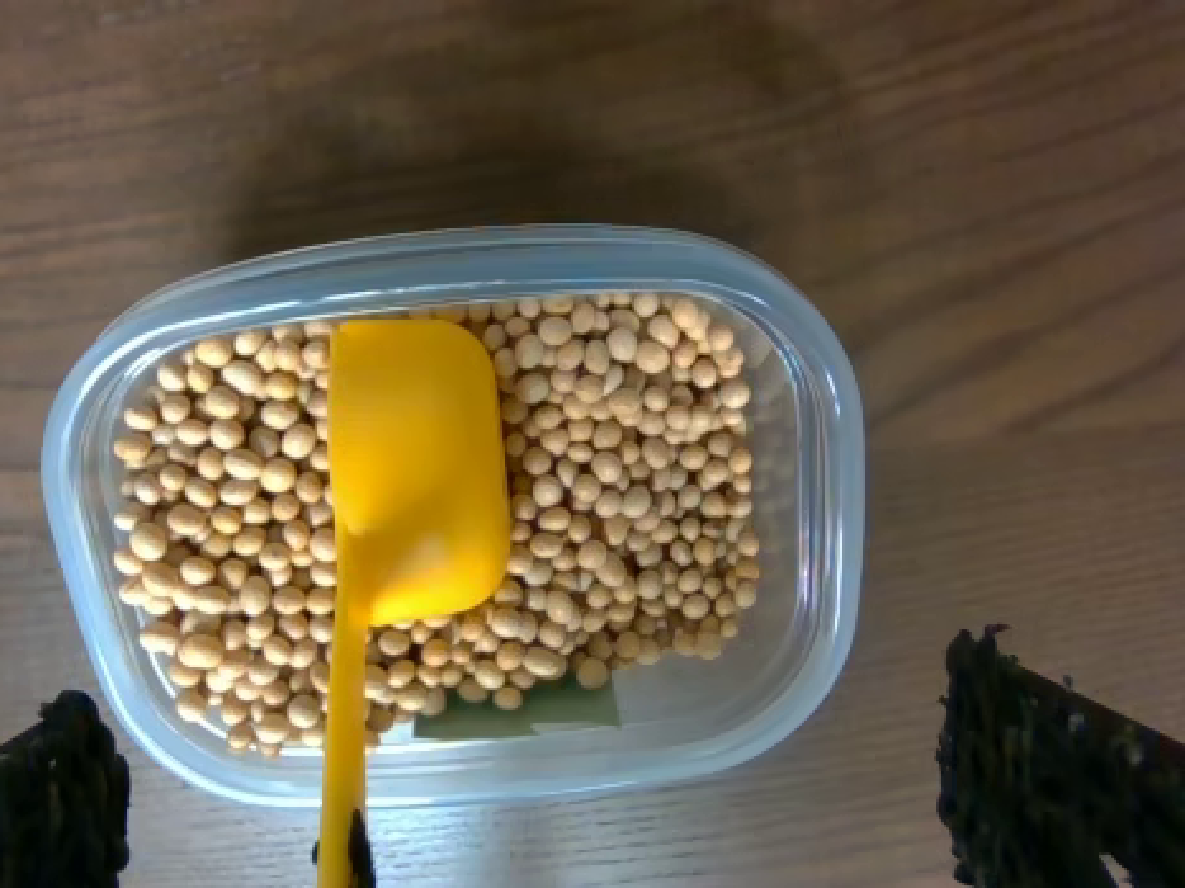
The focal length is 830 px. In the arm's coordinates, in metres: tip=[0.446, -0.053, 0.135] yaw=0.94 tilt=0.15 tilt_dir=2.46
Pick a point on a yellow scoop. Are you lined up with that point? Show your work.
Yellow scoop: at (414, 470)
Spot straight below the gripper: (501, 535)
Gap right in the picture ~ -0.016 m
Gap up in the picture ~ 0.014 m
Picture right, in the arm's axes = (cos(yaw), sin(yaw)) = (cos(0.94), sin(0.94)) = (0.590, 0.808)
Picture up, in the arm's axes = (-sin(yaw), cos(yaw)) = (-0.808, 0.590)
Move = gap right * picture right + gap up * picture up = -0.016 * (0.590, 0.808) + 0.014 * (-0.808, 0.590) = (-0.021, -0.005) m
Target = tip + move = (0.446, -0.053) + (-0.021, -0.005) = (0.425, -0.058) m
Length of the move = sqrt((-0.021)**2 + (-0.005)**2) = 0.022 m
Lined up (within 0.02 m)? 0.022 >= 0.02, so no
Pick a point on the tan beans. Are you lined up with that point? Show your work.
Tan beans: at (612, 483)
Spot straight below the gripper: (501, 535)
Gap right in the picture ~ 0.025 m
Gap up in the picture ~ 0.002 m
Picture right, in the arm's axes = (cos(yaw), sin(yaw)) = (cos(0.94), sin(0.94)) = (0.590, 0.808)
Picture up, in the arm's axes = (-sin(yaw), cos(yaw)) = (-0.808, 0.590)
Move = gap right * picture right + gap up * picture up = 0.025 * (0.590, 0.808) + 0.002 * (-0.808, 0.590) = (0.013, 0.021) m
Target = tip + move = (0.446, -0.053) + (0.013, 0.021) = (0.459, -0.032) m
Length of the move = sqrt(0.013**2 + 0.021**2) = 0.025 m
Lined up (within 0.02 m)? 0.025 >= 0.02, so no
